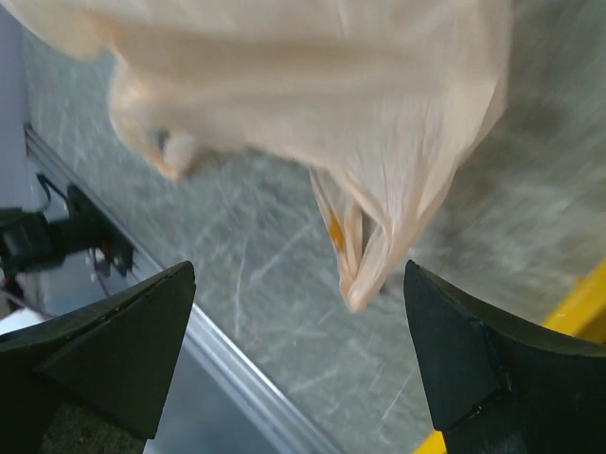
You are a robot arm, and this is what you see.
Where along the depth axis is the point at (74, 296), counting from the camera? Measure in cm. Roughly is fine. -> around 83 cm
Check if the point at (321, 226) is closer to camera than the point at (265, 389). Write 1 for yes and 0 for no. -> 1
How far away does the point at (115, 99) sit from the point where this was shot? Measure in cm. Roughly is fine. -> around 38 cm
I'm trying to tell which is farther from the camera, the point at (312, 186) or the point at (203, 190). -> the point at (203, 190)
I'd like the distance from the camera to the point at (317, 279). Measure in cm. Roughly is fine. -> around 35 cm
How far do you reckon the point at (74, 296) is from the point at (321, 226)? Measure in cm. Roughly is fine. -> around 75 cm
